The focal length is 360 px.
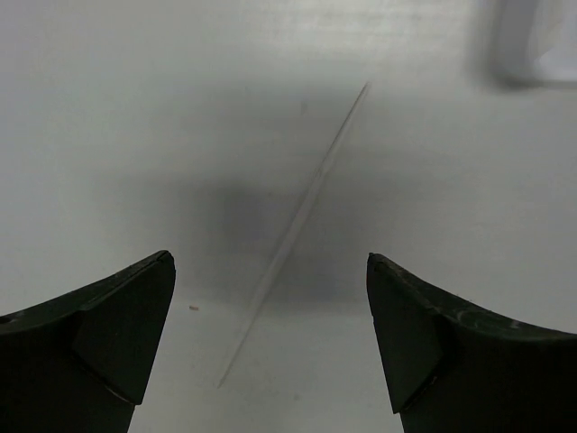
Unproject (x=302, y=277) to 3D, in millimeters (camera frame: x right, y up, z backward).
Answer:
(13, -36, -223)

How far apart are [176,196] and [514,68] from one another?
0.186 metres

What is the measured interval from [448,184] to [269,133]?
0.328 ft

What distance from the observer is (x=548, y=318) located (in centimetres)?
21.5

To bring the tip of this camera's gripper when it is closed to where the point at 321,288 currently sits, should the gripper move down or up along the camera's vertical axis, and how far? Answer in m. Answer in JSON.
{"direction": "down", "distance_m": 0.026}

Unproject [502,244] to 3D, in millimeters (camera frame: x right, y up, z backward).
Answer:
(125, -14, -199)

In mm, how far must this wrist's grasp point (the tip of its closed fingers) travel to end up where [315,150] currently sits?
71

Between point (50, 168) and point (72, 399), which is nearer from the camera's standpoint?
point (72, 399)

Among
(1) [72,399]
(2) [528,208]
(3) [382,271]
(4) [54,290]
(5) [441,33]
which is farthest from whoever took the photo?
(4) [54,290]

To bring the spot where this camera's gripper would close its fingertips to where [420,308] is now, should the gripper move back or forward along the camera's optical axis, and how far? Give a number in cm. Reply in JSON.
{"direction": "back", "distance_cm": 6.0}

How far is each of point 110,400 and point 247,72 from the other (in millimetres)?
151

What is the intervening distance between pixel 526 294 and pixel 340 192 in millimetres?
130

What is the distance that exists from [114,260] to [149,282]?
13.1cm

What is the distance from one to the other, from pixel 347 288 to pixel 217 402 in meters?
0.149

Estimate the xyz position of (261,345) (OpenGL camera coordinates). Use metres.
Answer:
(-0.014, -0.089, -0.250)

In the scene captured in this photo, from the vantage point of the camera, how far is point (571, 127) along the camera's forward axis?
0.171 m

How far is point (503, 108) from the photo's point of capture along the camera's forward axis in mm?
171

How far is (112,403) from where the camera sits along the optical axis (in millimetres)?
97

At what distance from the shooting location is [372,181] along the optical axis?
0.193 metres

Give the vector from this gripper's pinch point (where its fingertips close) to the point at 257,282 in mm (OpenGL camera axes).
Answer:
(-10, -24, -79)

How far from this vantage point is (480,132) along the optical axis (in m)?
0.176

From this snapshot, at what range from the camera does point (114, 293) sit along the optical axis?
0.097 metres

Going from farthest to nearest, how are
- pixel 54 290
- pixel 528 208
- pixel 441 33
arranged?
pixel 54 290 → pixel 528 208 → pixel 441 33

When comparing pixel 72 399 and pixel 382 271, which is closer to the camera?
pixel 72 399

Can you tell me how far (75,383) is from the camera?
7.9 cm

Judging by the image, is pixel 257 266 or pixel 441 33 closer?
pixel 441 33

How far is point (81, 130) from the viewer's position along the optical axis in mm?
200
